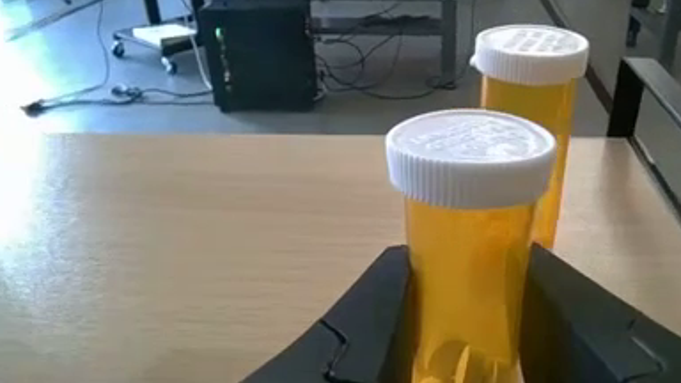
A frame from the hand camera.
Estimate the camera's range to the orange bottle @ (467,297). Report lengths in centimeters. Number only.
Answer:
8.8
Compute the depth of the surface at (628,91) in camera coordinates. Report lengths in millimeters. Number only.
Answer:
209
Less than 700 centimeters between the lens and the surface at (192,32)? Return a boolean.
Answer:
True
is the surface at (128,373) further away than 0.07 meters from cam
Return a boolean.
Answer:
True
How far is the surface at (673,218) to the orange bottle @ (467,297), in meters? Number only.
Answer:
0.118
